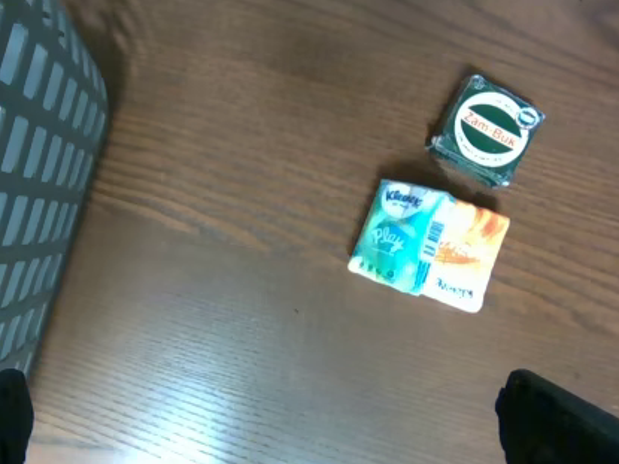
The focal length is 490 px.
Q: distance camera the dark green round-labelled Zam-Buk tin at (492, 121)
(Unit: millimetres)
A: 360 millimetres
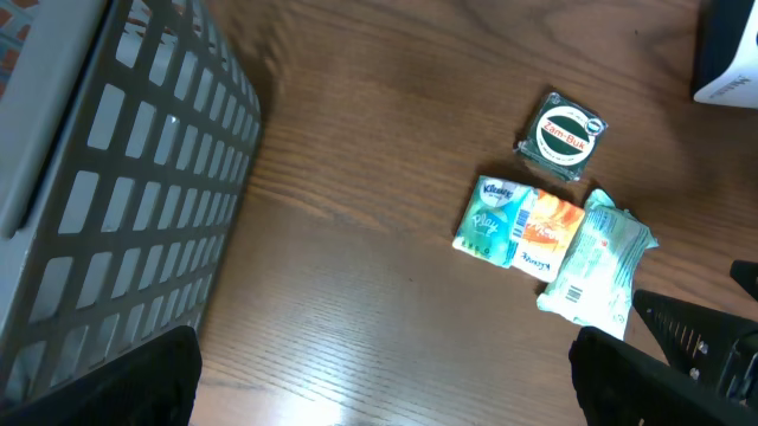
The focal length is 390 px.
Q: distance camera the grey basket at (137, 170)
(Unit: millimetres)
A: 189 millimetres
